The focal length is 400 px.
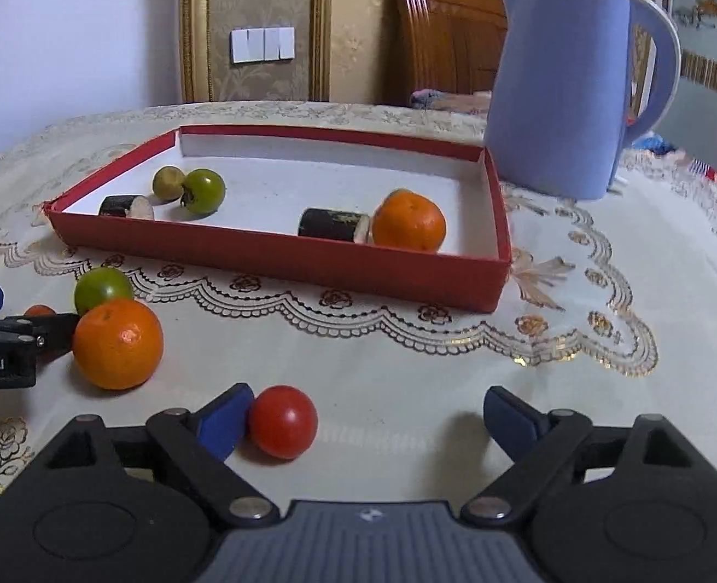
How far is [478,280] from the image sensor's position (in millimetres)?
200

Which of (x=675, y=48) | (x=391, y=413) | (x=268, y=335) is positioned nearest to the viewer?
(x=391, y=413)

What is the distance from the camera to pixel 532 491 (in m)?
0.059

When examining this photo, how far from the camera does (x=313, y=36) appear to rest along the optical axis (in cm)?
96.2

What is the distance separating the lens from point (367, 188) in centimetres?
33.0

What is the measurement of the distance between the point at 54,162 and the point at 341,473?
1.870ft

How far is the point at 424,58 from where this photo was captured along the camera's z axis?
109.2 centimetres

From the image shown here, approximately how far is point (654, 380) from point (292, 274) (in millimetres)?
208

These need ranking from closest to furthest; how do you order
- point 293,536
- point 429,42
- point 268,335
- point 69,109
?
point 293,536 < point 268,335 < point 69,109 < point 429,42

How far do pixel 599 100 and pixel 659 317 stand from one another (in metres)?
0.222

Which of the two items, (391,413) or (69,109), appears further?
(69,109)

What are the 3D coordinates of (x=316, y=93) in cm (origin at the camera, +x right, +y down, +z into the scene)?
(-12.2, -56.1, 106.3)

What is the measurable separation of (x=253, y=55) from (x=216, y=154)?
2.317ft

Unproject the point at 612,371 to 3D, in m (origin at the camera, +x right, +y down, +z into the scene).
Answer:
(0.129, 0.041, 0.176)

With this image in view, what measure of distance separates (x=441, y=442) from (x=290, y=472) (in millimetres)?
59

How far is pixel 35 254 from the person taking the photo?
25.0cm

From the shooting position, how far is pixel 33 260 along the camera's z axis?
24.2 centimetres

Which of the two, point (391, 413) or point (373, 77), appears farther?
point (373, 77)

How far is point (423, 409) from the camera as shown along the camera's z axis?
16.3cm

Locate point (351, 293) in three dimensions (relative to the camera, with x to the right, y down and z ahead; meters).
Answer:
(-0.004, 0.001, 0.223)

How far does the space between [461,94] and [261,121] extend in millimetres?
946

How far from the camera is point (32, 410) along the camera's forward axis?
141 mm

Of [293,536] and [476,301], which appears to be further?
[476,301]
